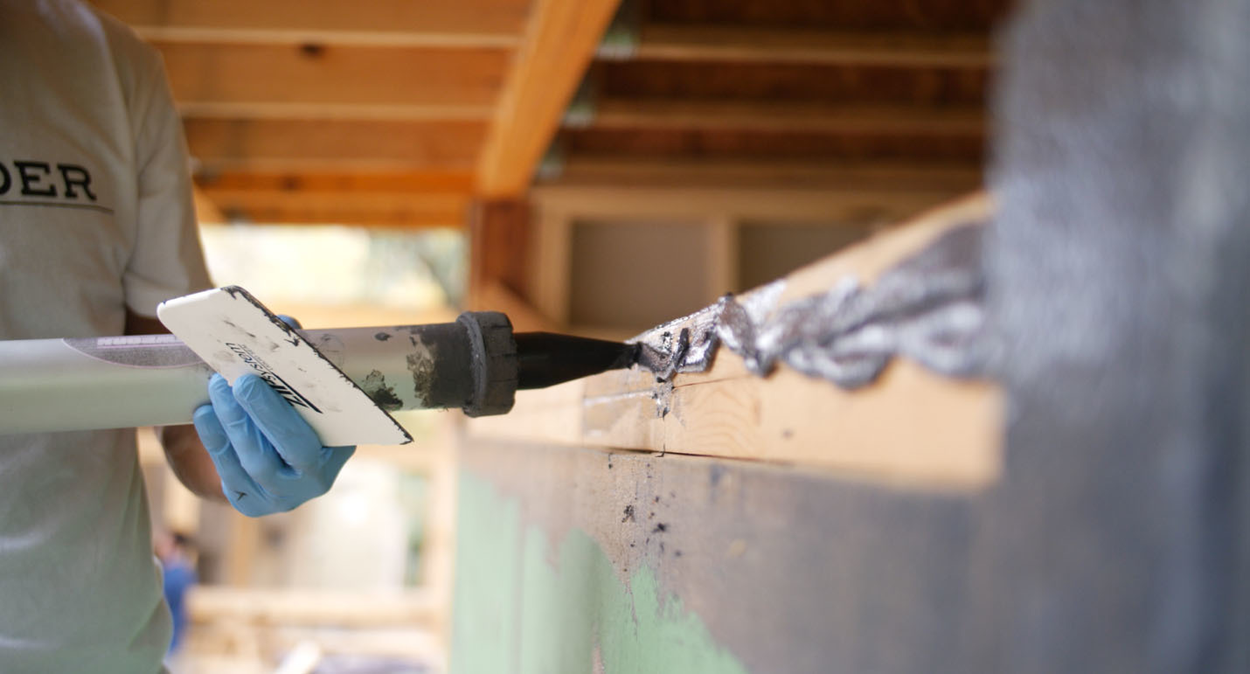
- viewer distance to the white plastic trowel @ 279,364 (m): 0.688
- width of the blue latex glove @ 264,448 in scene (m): 0.092
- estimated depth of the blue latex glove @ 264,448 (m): 0.786
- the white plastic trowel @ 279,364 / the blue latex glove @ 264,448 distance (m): 0.118
